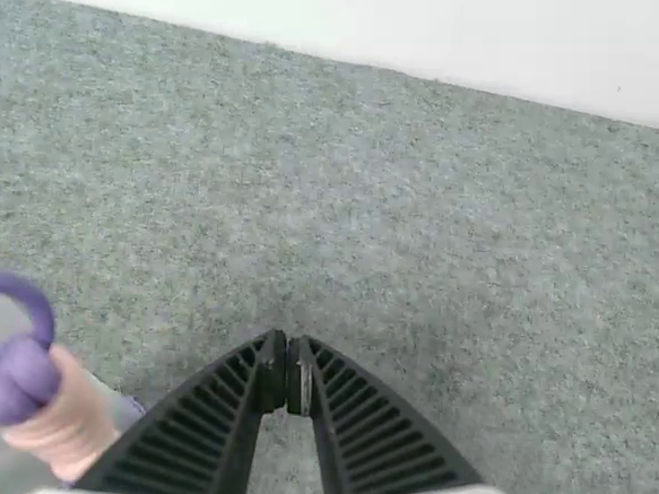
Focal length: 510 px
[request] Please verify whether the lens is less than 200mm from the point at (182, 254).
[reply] No
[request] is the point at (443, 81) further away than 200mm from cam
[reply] Yes
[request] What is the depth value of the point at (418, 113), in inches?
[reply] 15.8in
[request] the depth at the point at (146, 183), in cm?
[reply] 32.4cm
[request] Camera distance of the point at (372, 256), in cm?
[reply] 32.9cm
